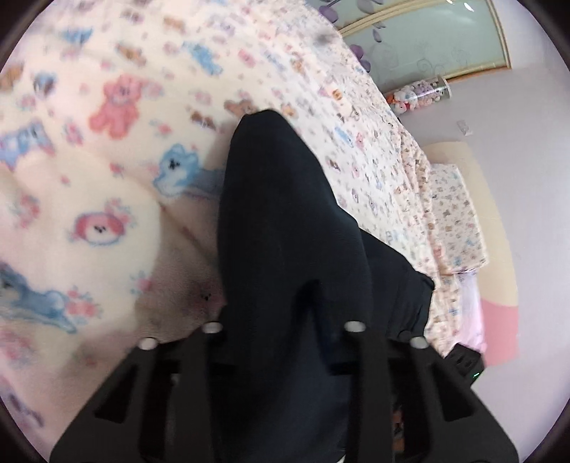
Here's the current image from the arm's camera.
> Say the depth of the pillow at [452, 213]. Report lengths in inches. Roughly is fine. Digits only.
35
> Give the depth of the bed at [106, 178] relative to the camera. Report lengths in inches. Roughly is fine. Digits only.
3
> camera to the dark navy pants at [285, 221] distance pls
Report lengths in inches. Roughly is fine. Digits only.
5
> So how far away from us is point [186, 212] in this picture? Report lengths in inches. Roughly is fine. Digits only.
4
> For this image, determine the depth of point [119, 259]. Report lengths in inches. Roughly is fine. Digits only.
3
